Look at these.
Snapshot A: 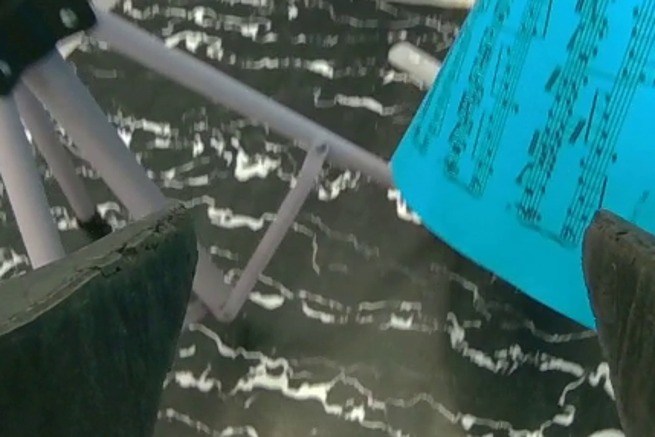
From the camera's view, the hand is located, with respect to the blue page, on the left.
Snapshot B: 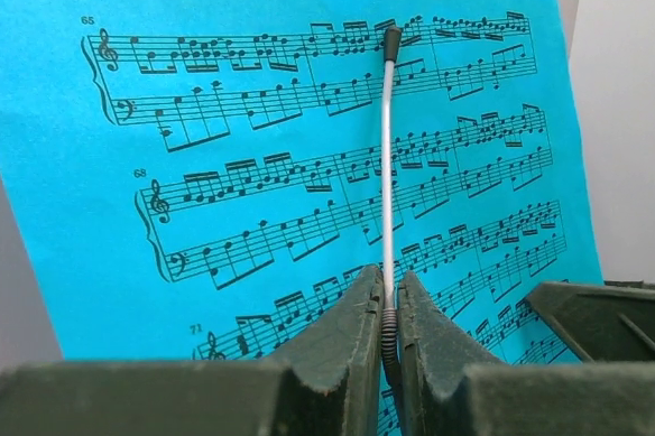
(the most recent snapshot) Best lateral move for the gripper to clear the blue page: right.
